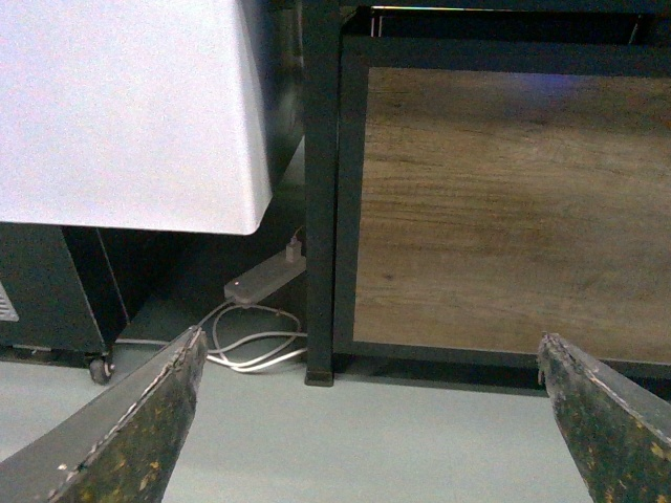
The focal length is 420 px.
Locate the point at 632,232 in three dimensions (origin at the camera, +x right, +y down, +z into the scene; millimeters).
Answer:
(363, -29, 504)

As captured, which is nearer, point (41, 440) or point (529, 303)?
point (41, 440)

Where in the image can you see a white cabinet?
(126, 104)

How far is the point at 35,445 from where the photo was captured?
0.205ft

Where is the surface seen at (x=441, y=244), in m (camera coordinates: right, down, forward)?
(0.138, -0.014, 0.539)

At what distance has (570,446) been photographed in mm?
88

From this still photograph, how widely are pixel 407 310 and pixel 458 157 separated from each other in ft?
0.779

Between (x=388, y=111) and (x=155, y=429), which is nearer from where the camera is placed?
(x=155, y=429)

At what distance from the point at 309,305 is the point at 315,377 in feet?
0.569

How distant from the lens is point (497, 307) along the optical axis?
587 mm

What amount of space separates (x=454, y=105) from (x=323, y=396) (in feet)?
1.683

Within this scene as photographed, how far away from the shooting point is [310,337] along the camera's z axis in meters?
0.686

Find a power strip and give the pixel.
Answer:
[263,280]

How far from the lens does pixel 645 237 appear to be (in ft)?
1.663

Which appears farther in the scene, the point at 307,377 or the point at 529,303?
the point at 307,377

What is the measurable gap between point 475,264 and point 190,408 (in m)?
0.508

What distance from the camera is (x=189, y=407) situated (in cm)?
9.0

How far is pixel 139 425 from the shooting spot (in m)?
0.072

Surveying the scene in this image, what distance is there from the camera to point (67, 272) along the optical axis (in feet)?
2.150
